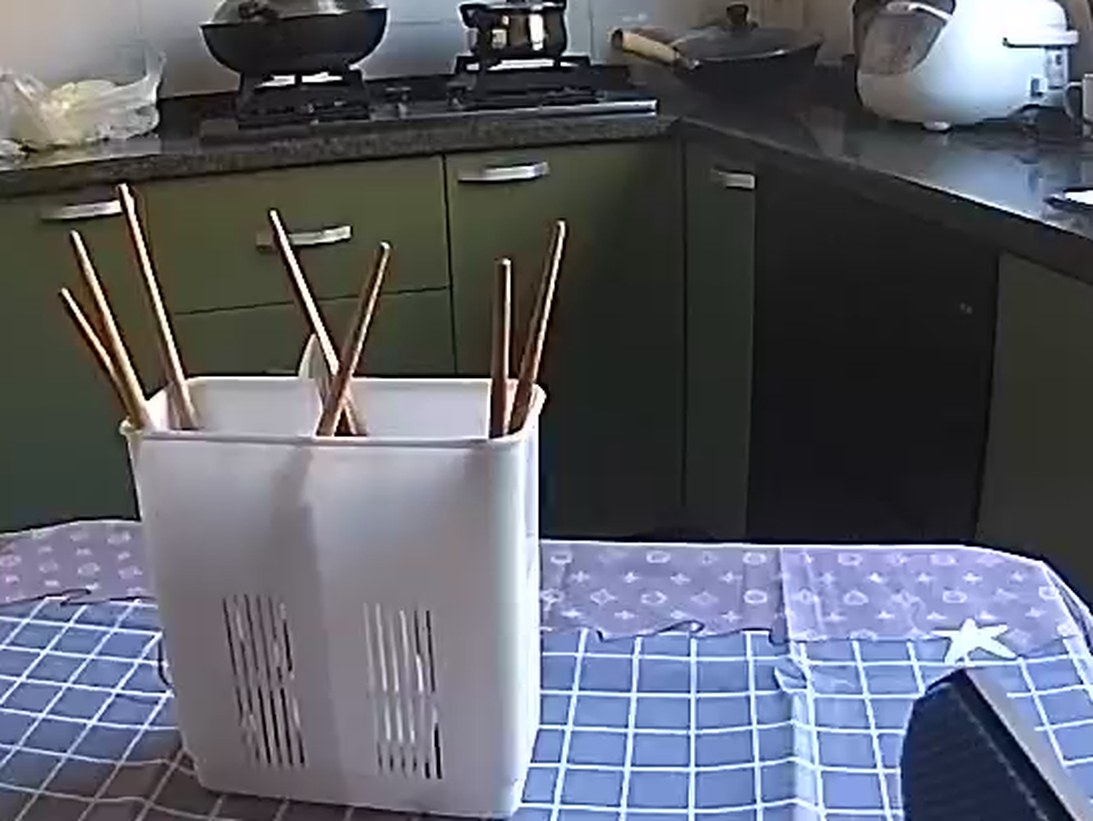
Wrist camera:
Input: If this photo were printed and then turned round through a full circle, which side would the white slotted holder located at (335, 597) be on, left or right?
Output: Left
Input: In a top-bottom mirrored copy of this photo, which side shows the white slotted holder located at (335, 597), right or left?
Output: Left
